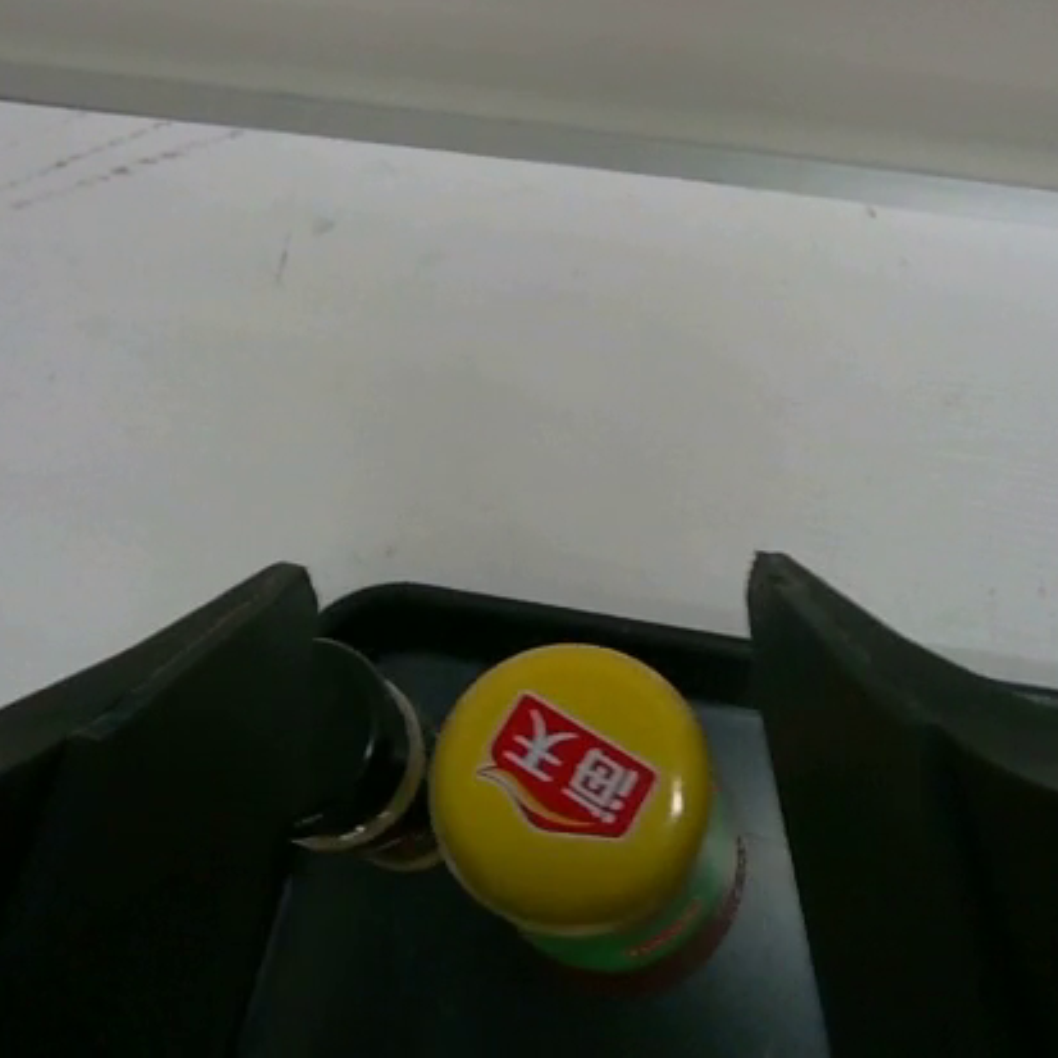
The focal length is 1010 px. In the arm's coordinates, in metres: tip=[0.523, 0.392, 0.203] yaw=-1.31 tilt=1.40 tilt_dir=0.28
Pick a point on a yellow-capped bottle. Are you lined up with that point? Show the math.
Yellow-capped bottle: pixel (572, 790)
Where the gripper would land if it went straight down: (610, 807)
Gap right in the image: about 0.007 m, ignoring height (the point only appears left of the landing spot because of the viewpoint)
Gap up in the image: about -0.034 m
Image right, in the arm's axes = (cos(yaw), sin(yaw)) = (cos(-1.31), sin(-1.31)) = (0.258, -0.966)
Image up, in the arm's axes = (-sin(yaw), cos(yaw)) = (0.966, 0.258)
Move = gap right * image right + gap up * image up = 0.007 * (0.258, -0.966) + (-0.034) * (0.966, 0.258) = (-0.031, -0.016) m
Target = tip + move = (0.523, 0.392) + (-0.031, -0.016) = (0.492, 0.376) m
Length of the move = sqrt((-0.031)^2 + (-0.016)^2) = 0.035 m
Lined up (within 0.02 m)? 0.035 >= 0.02, so no
